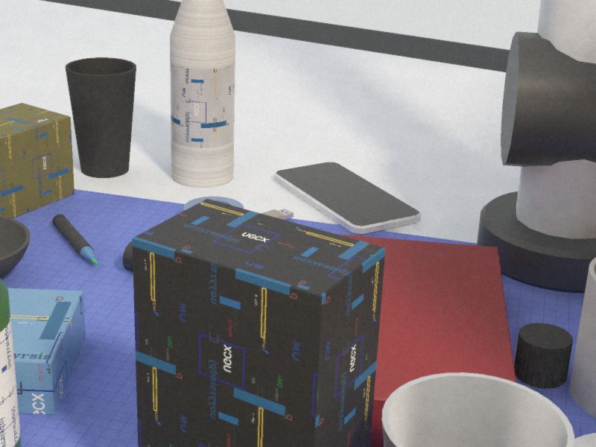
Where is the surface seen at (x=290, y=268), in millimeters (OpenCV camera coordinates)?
(-3, 20, 458)

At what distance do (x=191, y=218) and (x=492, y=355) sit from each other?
242 millimetres

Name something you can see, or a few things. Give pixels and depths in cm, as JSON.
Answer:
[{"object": "phone", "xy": [347, 197], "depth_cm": 95.3}, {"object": "cup", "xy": [102, 113], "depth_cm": 96.7}]

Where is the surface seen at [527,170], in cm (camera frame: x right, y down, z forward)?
(18.2, -4.2, 83.0)

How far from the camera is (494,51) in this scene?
5.098m

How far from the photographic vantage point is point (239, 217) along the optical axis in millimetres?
508

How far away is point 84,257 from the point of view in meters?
0.826

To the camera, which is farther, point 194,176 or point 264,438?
point 194,176

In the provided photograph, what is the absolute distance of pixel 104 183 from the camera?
3.235ft

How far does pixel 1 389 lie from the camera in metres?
0.558

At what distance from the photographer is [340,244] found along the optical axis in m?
0.483

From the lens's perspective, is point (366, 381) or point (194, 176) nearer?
point (366, 381)

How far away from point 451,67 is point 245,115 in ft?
1.198

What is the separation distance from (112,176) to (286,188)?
0.550ft

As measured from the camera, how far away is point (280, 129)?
45.42 inches

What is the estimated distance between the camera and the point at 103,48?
1.446 m

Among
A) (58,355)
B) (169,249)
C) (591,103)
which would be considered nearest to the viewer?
(169,249)

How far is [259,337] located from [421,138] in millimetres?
713
